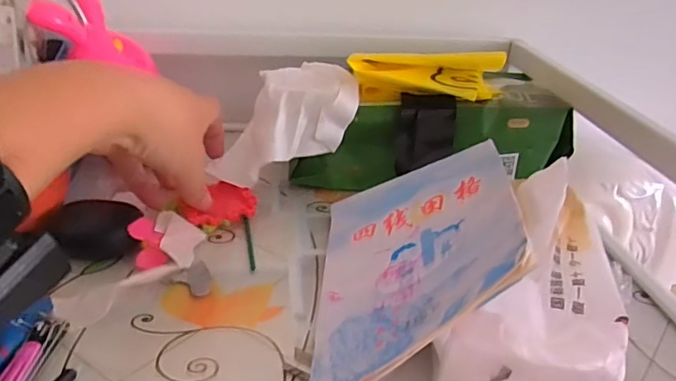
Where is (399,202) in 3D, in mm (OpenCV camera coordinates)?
(44, 8, 381)

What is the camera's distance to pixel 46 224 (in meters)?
0.355

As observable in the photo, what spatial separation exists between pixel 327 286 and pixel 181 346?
92 millimetres

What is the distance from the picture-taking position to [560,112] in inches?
16.93

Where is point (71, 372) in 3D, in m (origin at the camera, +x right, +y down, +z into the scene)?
(-0.136, 0.093, 0.274)

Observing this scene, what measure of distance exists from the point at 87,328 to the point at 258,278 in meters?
0.104

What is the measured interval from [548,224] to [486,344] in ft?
0.286

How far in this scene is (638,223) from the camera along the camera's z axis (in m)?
0.578

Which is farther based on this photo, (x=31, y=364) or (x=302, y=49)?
(x=302, y=49)

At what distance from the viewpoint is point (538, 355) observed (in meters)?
0.244

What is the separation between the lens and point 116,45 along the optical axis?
17.23 inches

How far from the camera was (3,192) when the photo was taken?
23.1 cm

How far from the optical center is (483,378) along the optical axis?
0.850 feet

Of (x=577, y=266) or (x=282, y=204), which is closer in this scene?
(x=577, y=266)

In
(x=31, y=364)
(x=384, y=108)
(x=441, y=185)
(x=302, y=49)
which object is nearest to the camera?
(x=31, y=364)

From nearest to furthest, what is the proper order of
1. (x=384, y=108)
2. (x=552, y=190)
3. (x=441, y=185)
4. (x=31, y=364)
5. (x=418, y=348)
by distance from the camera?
1. (x=418, y=348)
2. (x=31, y=364)
3. (x=552, y=190)
4. (x=441, y=185)
5. (x=384, y=108)

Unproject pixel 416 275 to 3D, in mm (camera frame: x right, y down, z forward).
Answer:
(44, 47, 300)

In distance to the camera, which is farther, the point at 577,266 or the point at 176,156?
the point at 176,156

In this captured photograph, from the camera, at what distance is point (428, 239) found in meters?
0.324

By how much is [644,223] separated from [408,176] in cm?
33.1

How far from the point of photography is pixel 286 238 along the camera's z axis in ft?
1.284

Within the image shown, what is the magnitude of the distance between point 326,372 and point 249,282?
9.8cm

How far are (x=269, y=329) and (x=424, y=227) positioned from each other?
0.114 metres
